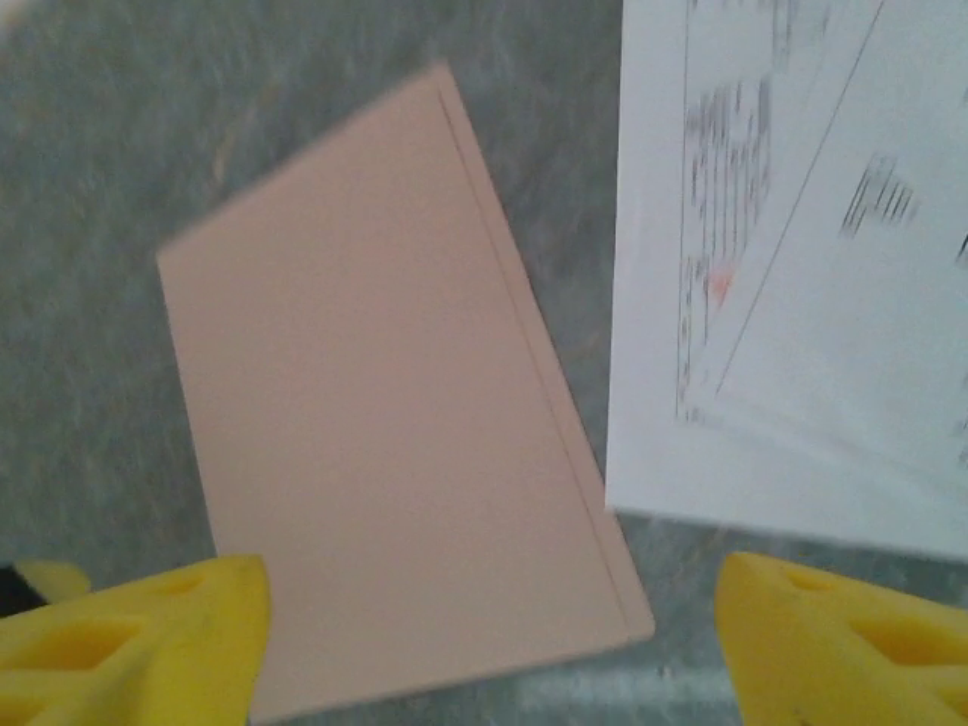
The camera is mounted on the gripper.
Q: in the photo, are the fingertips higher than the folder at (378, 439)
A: No.
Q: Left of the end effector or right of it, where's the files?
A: Right.
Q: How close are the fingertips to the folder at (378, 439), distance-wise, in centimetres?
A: Approximately 24.1 centimeters.
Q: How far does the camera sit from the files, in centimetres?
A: Approximately 23.4 centimeters.
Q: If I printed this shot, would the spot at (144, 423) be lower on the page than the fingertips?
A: No.
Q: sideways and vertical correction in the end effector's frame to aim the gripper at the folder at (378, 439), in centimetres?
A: Left by 6.2 centimeters, down by 11.1 centimeters.
